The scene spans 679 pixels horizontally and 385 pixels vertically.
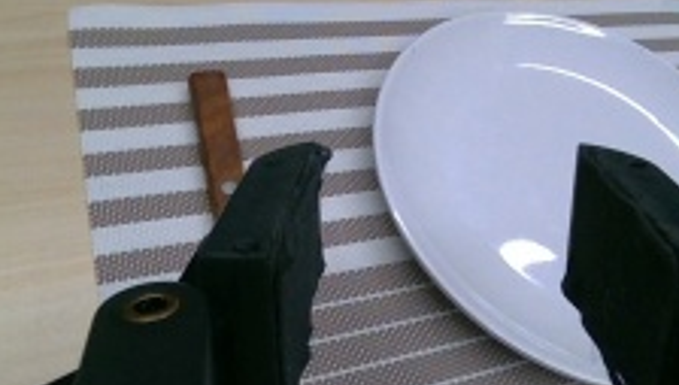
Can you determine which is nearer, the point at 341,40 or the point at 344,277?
the point at 344,277

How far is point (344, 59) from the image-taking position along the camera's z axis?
1.041 feet

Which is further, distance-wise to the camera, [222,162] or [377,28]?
[377,28]

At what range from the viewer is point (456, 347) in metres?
0.24

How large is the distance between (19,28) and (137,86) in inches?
2.30

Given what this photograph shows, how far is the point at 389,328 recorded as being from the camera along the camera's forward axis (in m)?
0.24

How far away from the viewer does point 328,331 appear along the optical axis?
0.24m

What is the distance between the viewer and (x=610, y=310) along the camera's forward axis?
0.09 meters

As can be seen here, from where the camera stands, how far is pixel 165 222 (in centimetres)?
25.2

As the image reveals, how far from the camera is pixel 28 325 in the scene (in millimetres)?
223

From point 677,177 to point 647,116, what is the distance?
0.123ft

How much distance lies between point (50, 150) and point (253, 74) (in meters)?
0.09

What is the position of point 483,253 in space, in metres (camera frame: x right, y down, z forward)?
(0.059, 0.025, 0.263)

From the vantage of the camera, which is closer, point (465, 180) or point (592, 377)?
point (592, 377)

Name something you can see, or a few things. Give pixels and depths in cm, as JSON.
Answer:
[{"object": "plate", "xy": [556, 168], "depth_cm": 29.7}, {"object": "knife handle", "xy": [216, 131], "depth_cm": 26.7}]

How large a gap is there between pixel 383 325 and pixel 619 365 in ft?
0.53

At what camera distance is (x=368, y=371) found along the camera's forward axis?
0.766ft

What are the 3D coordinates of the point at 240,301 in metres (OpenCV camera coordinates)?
(-0.011, 0.012, 0.077)
